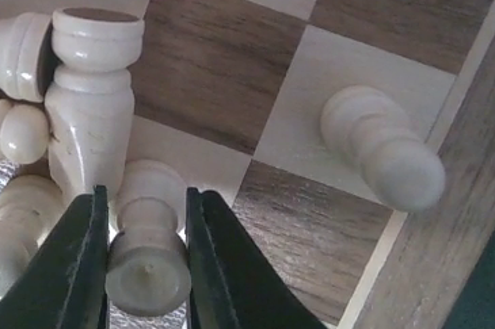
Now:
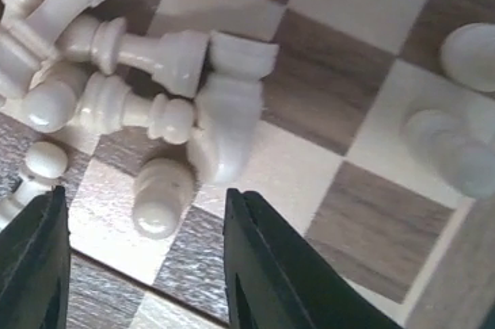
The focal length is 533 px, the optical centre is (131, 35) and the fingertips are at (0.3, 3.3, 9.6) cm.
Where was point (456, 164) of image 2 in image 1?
[380, 168]
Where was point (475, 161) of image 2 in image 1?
[404, 164]
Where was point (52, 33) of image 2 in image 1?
out of view
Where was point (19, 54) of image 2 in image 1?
out of view
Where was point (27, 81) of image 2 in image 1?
out of view
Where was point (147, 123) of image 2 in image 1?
out of view
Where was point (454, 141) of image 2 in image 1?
[382, 133]
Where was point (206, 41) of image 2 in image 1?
[47, 26]
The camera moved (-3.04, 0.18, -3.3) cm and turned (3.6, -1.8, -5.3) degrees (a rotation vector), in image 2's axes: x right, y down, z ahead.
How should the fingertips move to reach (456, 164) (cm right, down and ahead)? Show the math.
Same point in image 1: (380, 168)
Lens distortion: small
With the camera's turn undone = (380, 168) rotated by (-3.6, 1.8, 5.3) degrees = (390, 231)
Parallax in y = 231 - 164 = 67 px
Pixels from centre = 231 - 35 = 196 px
Depth = (focal length * move down - pixels from centre * move ahead) / parallax = (533 * 0.18 - 196 * (-3.3)) / 67 = (95.94 - (-646.8)) / 67 = 742.74 / 67 = 11.1 cm
Right of the camera = (x - centre x) * depth / focal length = (456 - 131) * 11.1 / 533 = 6.8 cm
Down from the camera = (y - centre y) * depth / focal length = (164 - 35) * 11.1 / 533 = 2.7 cm
From the fingertips = (right, down, depth) - fingertips = (6.8, 2.7, 11.1) - (0.3, 3.3, 9.6) = (6.5, -0.6, 1.5) cm
Between the fingers? no
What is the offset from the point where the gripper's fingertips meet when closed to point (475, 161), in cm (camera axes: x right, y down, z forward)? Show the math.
Same point in image 1: (404, 164)
Lens distortion: small
With the camera's turn undone = (404, 164) rotated by (-3.6, 1.8, 5.3) degrees = (416, 229)
Parallax in y = 229 - 161 = 68 px
Pixels from centre = 229 - 35 = 194 px
Depth = (focal length * move down - pixels from centre * move ahead) / parallax = (533 * 0.18 - 194 * (-3.3)) / 68 = (95.94 - (-640.2)) / 68 = 736.14 / 68 = 10.8 cm
Right of the camera = (x - centre x) * depth / focal length = (475 - 131) * 10.8 / 533 = 7.0 cm
Down from the camera = (y - centre y) * depth / focal length = (161 - 35) * 10.8 / 533 = 2.6 cm
From the fingertips = (right, down, depth) - fingertips = (7.0, 2.6, 10.8) - (0.3, 3.3, 9.6) = (6.7, -0.7, 1.2) cm
Between the fingers? no
